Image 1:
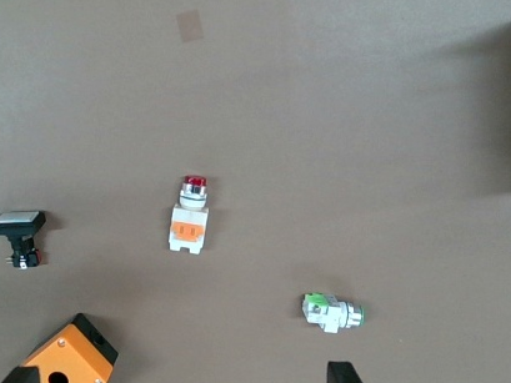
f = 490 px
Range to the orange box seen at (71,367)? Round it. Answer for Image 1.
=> The orange box seen at (71,367) sits about 0.49 m away.
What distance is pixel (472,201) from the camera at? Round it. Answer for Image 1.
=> It's roughly 0.55 m from the lens.
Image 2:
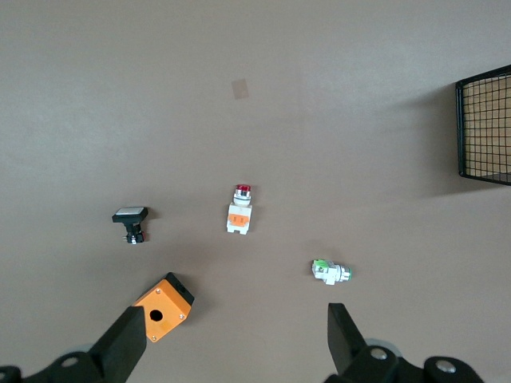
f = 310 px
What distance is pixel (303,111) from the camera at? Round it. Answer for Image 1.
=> Pixel (303,111) sits about 0.52 m away.
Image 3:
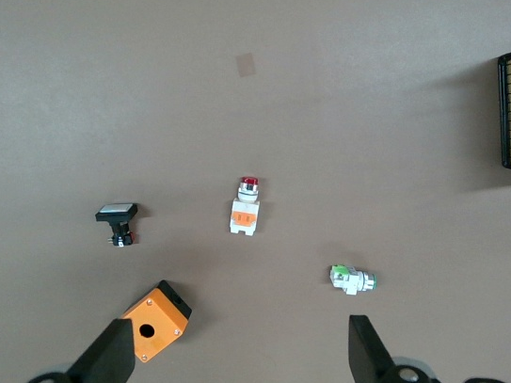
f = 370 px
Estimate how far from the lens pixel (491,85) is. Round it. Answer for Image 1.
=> 0.53 m.
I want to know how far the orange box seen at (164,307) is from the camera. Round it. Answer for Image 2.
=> It's roughly 0.51 m from the lens.
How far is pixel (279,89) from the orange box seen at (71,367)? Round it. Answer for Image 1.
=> 0.36 m
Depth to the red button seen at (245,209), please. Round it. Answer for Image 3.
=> It's roughly 0.52 m from the lens.
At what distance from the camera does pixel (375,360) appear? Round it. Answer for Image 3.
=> The depth is 0.11 m.
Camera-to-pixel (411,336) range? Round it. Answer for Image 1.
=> It's 0.58 m away.
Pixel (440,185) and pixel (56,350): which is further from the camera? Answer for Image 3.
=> Pixel (56,350) lies farther out.
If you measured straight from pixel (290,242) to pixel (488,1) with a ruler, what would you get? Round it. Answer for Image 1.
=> It comes to 0.32 m.
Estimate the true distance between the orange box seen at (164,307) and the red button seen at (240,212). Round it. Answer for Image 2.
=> Approximately 0.20 m.
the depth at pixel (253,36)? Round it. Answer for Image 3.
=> Pixel (253,36) sits about 0.49 m away.
